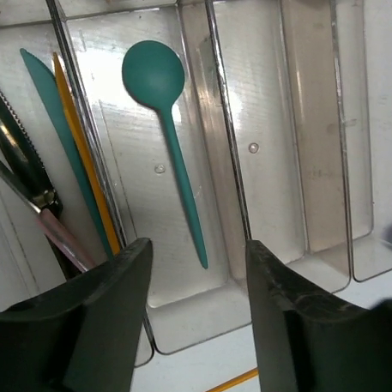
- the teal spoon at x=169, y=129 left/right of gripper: left
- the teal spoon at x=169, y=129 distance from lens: 24.5cm
